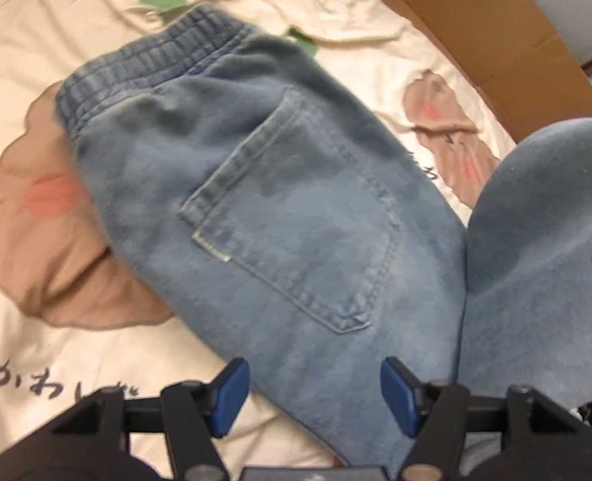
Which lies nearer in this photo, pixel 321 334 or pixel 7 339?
pixel 7 339

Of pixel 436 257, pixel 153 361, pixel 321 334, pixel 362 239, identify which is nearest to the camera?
pixel 153 361

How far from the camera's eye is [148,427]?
0.082 m

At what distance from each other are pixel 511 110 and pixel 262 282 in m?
0.682

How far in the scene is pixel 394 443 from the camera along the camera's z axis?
244 mm

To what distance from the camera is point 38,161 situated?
7.98 inches

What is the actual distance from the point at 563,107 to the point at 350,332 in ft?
2.151

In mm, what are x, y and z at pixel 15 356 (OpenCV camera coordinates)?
(-162, 61, 157)

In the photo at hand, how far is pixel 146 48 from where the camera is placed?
207mm

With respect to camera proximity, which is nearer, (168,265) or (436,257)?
(168,265)

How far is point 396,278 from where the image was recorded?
29.8 centimetres

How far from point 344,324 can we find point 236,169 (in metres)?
0.130

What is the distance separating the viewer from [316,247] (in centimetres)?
26.0

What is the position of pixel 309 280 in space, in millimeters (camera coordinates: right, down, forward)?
(9, 27, 248)

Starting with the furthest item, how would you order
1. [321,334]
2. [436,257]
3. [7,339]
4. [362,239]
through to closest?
[436,257] > [362,239] > [321,334] > [7,339]

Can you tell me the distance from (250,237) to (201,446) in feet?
0.571

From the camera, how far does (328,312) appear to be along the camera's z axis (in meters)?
0.251

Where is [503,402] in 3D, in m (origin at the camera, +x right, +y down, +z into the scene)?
(0.056, 0.042, 0.080)

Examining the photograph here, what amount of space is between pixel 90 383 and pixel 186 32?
24.4 cm

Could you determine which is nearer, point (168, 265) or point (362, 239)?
point (168, 265)

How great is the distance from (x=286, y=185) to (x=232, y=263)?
0.073 metres

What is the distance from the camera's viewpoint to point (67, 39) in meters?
0.233

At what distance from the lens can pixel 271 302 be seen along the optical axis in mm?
229
